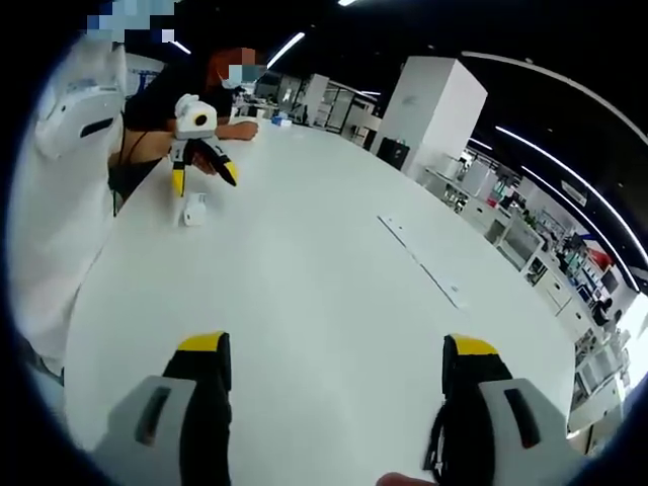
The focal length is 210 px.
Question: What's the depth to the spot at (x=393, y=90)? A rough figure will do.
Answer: 3.1m

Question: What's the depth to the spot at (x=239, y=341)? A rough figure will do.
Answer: 0.2m

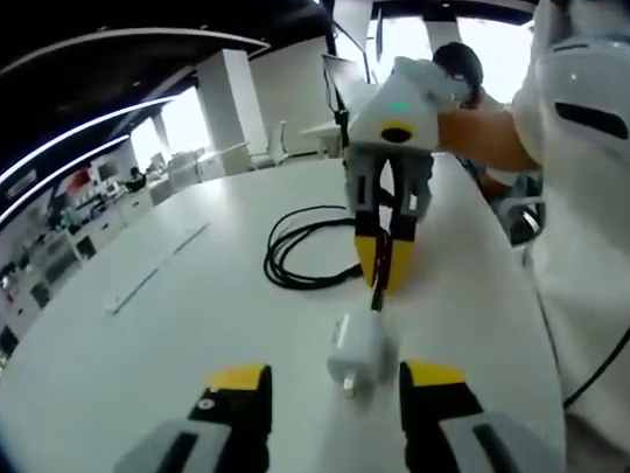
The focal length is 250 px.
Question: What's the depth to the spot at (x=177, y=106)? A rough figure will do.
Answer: 4.4m

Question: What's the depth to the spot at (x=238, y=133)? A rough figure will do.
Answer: 3.9m

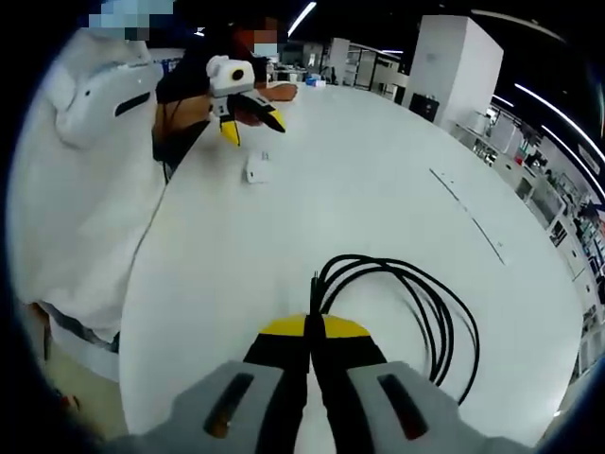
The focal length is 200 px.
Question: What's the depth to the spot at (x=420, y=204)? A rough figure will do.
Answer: 0.3m

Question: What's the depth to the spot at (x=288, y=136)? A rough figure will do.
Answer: 0.4m

